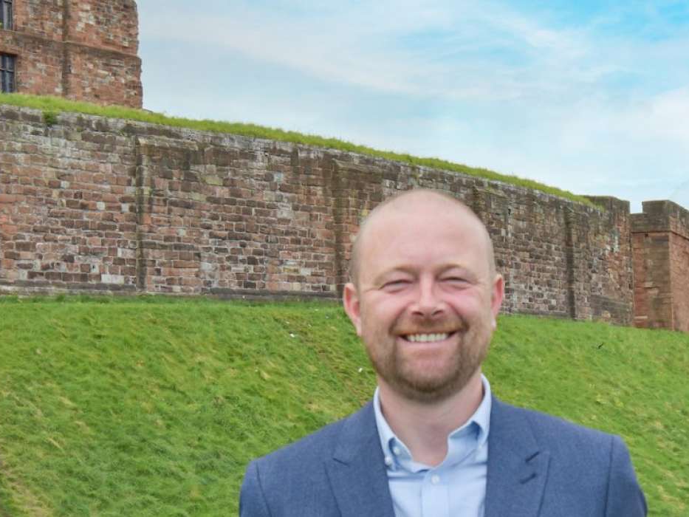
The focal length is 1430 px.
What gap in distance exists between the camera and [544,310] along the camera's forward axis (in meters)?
30.5

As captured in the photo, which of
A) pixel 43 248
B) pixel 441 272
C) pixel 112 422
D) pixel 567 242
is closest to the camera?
pixel 441 272

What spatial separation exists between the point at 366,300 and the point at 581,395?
2092 cm

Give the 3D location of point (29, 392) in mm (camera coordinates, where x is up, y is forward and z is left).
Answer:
(-1555, 16453, 3655)

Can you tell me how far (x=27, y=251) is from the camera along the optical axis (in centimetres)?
2122

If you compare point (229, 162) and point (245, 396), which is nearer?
point (245, 396)

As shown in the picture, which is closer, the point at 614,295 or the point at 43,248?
the point at 43,248

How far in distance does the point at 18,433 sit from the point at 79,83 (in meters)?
16.1

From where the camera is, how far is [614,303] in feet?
111

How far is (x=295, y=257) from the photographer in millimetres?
24845

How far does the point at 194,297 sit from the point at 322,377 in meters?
3.49

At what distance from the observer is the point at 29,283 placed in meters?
21.2

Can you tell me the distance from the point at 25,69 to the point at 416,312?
27.4m

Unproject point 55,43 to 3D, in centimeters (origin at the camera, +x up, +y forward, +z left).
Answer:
(456, 3005, 612)

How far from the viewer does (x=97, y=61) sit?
30.7 meters

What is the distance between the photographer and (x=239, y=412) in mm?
17944

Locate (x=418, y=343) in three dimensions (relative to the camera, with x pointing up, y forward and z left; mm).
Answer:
(-185, 3111, -160)

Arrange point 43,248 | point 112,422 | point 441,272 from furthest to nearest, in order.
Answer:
1. point 43,248
2. point 112,422
3. point 441,272

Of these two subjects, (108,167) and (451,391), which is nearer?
(451,391)

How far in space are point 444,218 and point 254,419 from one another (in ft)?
49.1

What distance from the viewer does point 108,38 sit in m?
31.2

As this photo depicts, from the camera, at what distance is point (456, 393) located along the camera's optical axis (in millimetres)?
3177

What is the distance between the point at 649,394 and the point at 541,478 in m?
22.7
